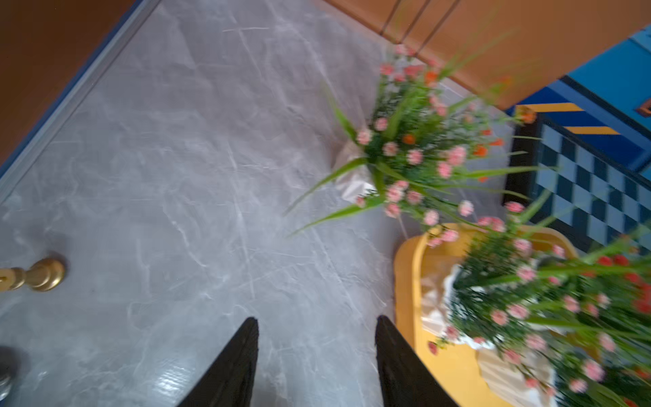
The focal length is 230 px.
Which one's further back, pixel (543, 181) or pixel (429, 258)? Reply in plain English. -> Pixel (543, 181) is the more distant one.
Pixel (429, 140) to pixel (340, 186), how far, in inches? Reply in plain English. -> roughly 5.8 inches
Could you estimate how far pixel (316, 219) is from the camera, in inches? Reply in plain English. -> That's 11.9 inches.
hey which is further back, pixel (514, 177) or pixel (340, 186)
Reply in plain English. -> I think pixel (514, 177).
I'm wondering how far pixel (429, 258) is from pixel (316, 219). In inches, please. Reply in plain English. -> It comes to 5.8 inches.
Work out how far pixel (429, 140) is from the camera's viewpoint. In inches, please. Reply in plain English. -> Its depth is about 6.8 inches.
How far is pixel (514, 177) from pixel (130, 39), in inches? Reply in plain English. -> Just about 23.2 inches.
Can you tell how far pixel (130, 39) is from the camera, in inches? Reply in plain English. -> That's 11.5 inches.
